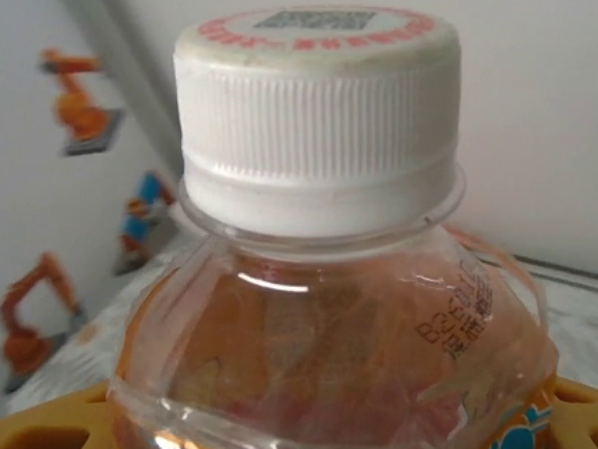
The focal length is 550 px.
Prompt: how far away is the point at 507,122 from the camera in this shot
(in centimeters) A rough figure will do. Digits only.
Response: 59

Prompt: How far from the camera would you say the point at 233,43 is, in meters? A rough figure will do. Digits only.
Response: 0.06

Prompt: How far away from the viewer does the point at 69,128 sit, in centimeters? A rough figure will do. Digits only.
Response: 91

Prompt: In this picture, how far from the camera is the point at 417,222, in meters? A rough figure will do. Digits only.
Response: 0.07

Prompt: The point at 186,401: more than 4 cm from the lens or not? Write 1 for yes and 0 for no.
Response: 1

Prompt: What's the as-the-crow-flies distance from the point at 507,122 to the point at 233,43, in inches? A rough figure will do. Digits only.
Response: 23

